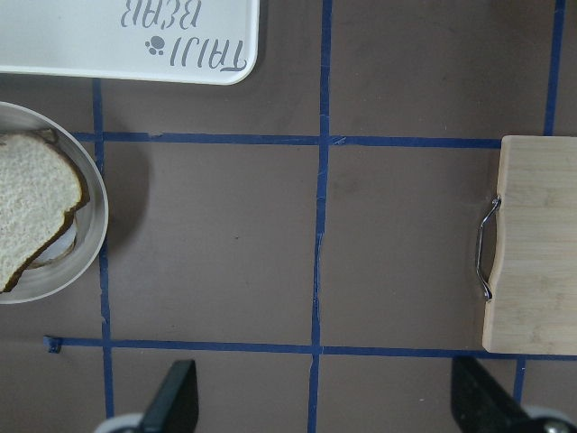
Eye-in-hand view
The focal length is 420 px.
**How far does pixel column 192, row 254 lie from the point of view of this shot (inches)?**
18.5 in

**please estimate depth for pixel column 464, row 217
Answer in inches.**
18.0 in

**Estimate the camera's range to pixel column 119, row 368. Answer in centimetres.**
49.1 cm

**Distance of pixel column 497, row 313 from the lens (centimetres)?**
45.8 cm

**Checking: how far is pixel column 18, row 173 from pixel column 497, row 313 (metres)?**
0.517 m

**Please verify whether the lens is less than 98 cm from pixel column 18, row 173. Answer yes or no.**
yes

